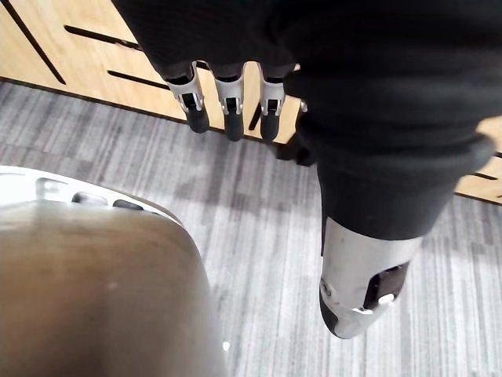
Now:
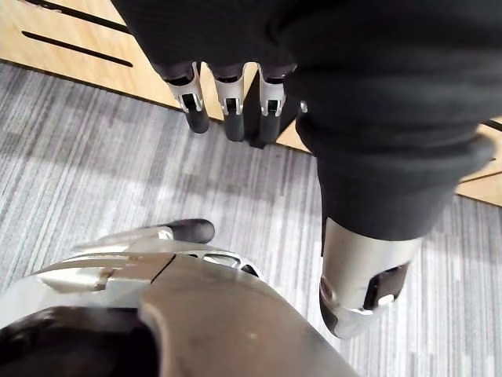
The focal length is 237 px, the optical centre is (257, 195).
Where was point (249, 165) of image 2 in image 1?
[297, 183]
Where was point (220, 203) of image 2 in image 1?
[273, 221]
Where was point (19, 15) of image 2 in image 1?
[109, 56]
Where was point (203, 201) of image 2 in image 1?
[257, 219]
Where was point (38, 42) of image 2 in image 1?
[121, 79]
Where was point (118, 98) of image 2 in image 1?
[177, 125]
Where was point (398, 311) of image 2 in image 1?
[456, 328]
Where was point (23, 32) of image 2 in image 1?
[108, 71]
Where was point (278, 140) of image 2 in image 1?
hidden
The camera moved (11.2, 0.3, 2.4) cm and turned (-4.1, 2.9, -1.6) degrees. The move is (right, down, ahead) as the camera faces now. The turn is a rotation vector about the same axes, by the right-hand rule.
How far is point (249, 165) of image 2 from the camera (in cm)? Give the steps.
Match in image 1: (297, 183)
Lens distortion: small
Corrected for the turn = (297, 183) rotated by (4.1, -2.9, 1.6) degrees = (286, 167)
Parallax in x = 286 - 249 = 37 px
Pixels from centre = 286 - 257 = 29 px
Depth = (focal length * move right - pixels from centre * move ahead) / parallax = (237 * 11.2 - 29 * 2.4) / 37 = (2654.4 - 69.6) / 37 = 2584.8 / 37 = 69.9 cm
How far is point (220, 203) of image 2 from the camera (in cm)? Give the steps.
Match in image 1: (273, 221)
Lens distortion: small
Corrected for the turn = (273, 221) rotated by (4.1, -2.9, 1.6) degrees = (260, 204)
Parallax in x = 260 - 220 = 40 px
Pixels from centre = 260 - 257 = 3 px
Depth = (focal length * move right - pixels from centre * move ahead) / parallax = (237 * 11.2 - 3 * 2.4) / 40 = (2654.4 - 7.2) / 40 = 2647.2 / 40 = 66.2 cm
